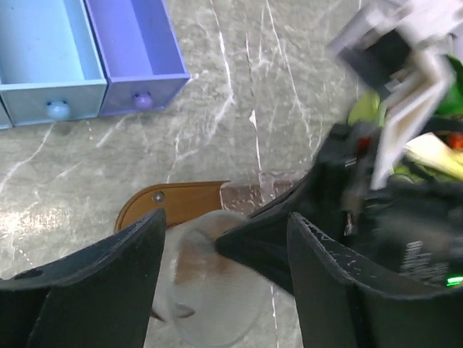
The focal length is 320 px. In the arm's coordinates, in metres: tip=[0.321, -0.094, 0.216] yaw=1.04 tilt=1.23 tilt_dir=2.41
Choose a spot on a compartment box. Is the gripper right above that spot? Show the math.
Compartment box: pixel (142, 61)
Spot straight below the gripper: (177, 234)
Error right in the picture ~ -0.015 m
Error up in the picture ~ 0.206 m
Picture right, in the arm's axes = (cos(yaw), sin(yaw)) = (cos(1.04), sin(1.04)) = (0.506, 0.862)
Picture up, in the arm's axes = (-sin(yaw), cos(yaw)) = (-0.862, 0.506)
Move = error right * picture right + error up * picture up = -0.015 * (0.506, 0.862) + 0.206 * (-0.862, 0.506) = (-0.185, 0.091) m
Goal = tip + move = (0.321, -0.094) + (-0.185, 0.091) = (0.136, -0.003) m
Length of the move = sqrt((-0.185)**2 + 0.091**2) = 0.206 m
Lined up (within 0.02 m)? 0.206 >= 0.02, so no
